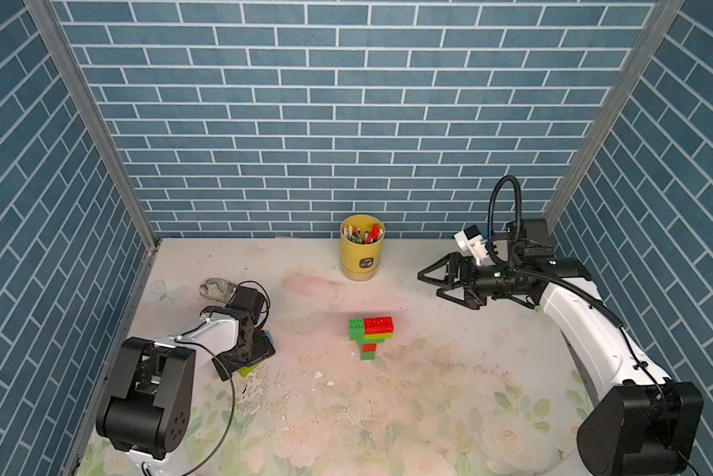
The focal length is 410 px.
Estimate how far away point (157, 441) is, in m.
0.482
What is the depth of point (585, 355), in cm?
52.6
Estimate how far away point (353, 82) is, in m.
0.905
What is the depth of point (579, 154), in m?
1.039
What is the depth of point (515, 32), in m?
0.827
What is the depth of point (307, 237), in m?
1.252
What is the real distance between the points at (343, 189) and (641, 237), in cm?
69.9
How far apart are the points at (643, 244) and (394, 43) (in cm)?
67.0
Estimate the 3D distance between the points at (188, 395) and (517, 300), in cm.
53.6
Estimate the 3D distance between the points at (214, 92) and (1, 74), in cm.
38.3
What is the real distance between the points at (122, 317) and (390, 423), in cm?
76.9
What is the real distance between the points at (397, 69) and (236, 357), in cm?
70.0
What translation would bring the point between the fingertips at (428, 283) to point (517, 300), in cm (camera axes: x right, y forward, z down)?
12.0, -12.5, 2.6
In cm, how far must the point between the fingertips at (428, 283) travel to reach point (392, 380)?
27.4
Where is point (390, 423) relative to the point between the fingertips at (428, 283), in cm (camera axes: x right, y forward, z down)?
-6.3, 7.6, 30.7
